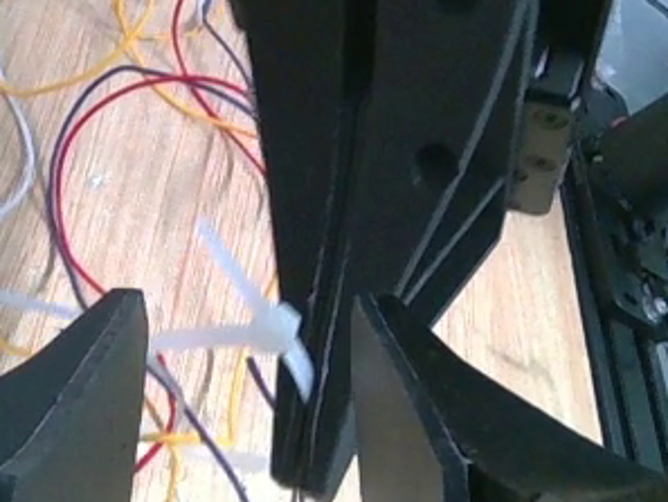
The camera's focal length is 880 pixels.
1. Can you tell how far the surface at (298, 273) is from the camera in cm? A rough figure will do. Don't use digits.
Seventeen centimetres
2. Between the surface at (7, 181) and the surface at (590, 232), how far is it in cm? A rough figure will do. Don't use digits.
Thirty-four centimetres
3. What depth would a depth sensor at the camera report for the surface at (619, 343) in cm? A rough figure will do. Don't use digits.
Forty-eight centimetres
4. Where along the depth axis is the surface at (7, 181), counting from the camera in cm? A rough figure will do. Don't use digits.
Twenty-seven centimetres
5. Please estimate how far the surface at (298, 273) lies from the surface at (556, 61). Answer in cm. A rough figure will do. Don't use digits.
Seven centimetres
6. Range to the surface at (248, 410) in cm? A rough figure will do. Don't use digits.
Thirty centimetres
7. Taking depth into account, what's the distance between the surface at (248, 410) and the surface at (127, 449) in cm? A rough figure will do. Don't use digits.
Eighteen centimetres
